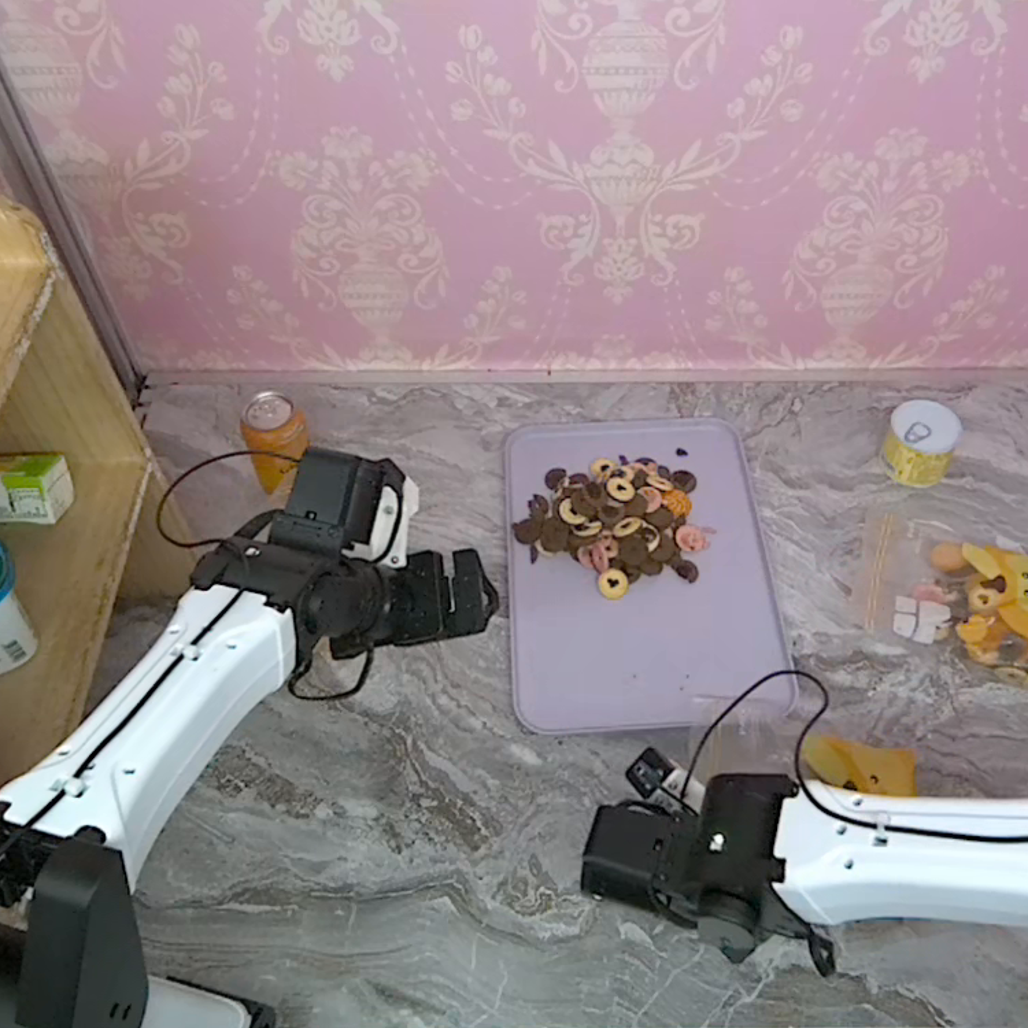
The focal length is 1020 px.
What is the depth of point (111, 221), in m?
1.098
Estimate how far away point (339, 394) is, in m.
1.224
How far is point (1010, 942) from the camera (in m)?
0.826
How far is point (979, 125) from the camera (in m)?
1.004
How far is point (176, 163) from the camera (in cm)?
104.1
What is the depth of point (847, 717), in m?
0.957
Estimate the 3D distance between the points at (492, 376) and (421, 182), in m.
0.275
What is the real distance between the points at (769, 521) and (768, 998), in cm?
47.0
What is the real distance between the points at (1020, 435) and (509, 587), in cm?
62.1
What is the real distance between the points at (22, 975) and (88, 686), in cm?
35.1
